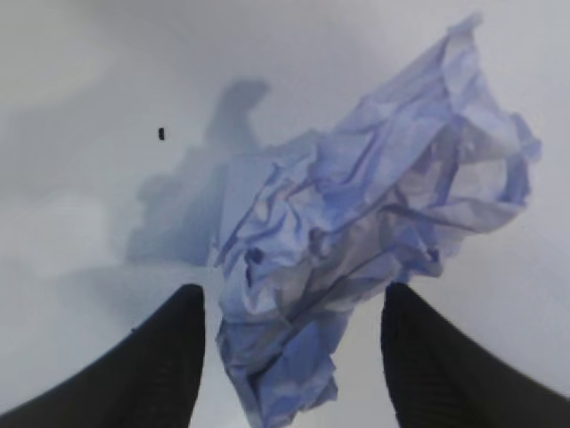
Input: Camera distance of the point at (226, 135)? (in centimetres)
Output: 14.7
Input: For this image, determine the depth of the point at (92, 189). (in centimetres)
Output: 14.3
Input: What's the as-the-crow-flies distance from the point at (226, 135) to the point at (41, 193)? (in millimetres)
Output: 62
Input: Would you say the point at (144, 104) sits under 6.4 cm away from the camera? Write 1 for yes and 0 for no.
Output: 0
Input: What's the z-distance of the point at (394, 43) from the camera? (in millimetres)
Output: 152
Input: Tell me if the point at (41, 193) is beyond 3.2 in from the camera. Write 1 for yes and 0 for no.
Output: 1
